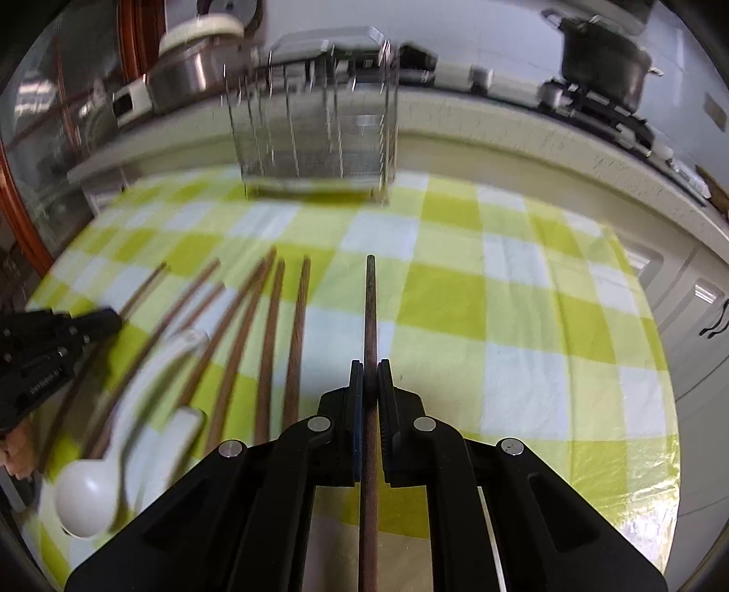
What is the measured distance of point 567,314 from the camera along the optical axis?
0.169 metres

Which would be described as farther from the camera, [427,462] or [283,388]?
[283,388]

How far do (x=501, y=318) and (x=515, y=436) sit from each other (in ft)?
0.256

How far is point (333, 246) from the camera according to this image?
217 millimetres

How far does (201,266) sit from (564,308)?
0.293 meters

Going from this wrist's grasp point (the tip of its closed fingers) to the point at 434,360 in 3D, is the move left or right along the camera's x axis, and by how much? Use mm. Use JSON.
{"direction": "right", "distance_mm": 37}

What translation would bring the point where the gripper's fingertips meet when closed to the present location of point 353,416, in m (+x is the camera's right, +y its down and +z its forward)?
(-0.005, -0.002, -0.049)

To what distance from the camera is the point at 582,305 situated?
17.4 cm

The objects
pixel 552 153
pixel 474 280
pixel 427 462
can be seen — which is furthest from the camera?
pixel 552 153

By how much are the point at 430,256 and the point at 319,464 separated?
17.4 cm

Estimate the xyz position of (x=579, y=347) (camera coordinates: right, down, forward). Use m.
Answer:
(0.146, 0.032, 0.150)

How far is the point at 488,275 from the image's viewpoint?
194mm

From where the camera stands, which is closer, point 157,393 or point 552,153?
point 157,393

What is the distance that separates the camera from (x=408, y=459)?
0.214 ft

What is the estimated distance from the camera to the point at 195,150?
0.336 m

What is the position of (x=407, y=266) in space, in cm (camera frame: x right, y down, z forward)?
(3.0, -2.5, 20.1)

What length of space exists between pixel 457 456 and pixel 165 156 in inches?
22.03

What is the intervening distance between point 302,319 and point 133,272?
203 millimetres

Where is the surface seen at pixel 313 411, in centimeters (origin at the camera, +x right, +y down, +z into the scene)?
(-2.7, 5.6, 13.4)

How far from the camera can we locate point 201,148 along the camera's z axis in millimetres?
332

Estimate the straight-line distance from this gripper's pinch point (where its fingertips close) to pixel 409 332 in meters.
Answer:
0.047

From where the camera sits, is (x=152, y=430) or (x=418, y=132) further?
(x=418, y=132)

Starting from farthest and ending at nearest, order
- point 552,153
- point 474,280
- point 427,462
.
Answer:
point 552,153 → point 474,280 → point 427,462

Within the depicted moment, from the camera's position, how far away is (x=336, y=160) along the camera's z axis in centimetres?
22.1

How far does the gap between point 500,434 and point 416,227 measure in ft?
0.570

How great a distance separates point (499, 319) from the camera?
169mm

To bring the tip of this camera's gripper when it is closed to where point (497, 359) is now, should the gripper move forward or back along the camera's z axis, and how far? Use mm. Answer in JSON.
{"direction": "forward", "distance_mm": 21}
